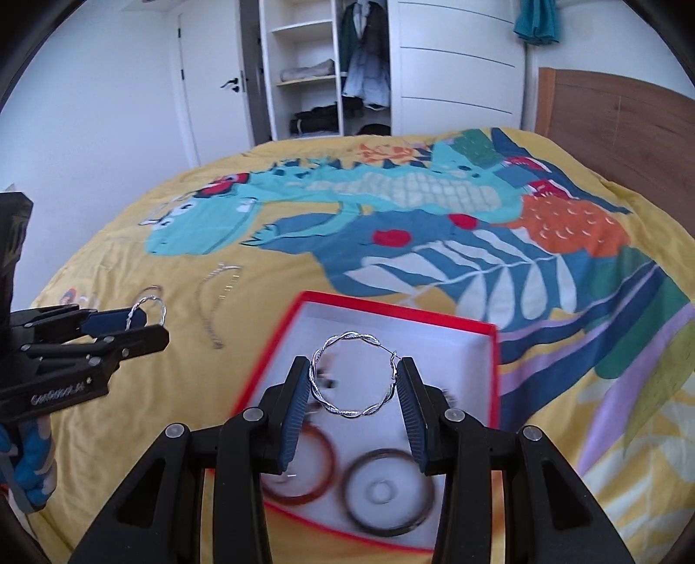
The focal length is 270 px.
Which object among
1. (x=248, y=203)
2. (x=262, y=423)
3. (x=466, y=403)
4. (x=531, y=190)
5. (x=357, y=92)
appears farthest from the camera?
(x=357, y=92)

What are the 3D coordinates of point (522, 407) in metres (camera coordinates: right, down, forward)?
(0.152, 0.100, 0.193)

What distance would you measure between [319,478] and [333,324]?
162 mm

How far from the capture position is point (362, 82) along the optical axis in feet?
3.539

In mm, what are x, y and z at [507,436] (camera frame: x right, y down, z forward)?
(49, 45, 67)

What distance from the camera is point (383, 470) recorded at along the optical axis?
0.183 m

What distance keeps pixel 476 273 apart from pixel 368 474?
0.278 m

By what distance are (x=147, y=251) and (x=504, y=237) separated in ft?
2.347

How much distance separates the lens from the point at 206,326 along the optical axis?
0.307 m

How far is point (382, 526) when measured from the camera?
148 millimetres

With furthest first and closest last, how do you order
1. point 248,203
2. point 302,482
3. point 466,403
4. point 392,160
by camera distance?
1. point 392,160
2. point 248,203
3. point 466,403
4. point 302,482

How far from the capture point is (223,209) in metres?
0.561

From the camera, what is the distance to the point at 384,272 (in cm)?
34.1

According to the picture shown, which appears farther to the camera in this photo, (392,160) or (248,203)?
(392,160)

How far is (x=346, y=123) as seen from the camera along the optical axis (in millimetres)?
1346

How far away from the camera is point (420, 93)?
1.051 metres

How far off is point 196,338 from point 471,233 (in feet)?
1.442

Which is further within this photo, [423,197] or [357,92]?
[357,92]

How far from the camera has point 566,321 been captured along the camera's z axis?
254 mm

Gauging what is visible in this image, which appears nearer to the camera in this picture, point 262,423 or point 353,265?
point 262,423

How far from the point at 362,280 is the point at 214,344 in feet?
0.649

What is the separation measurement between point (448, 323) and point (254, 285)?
0.255m

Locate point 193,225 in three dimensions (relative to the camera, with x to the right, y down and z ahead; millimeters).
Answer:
(-369, -164, 521)
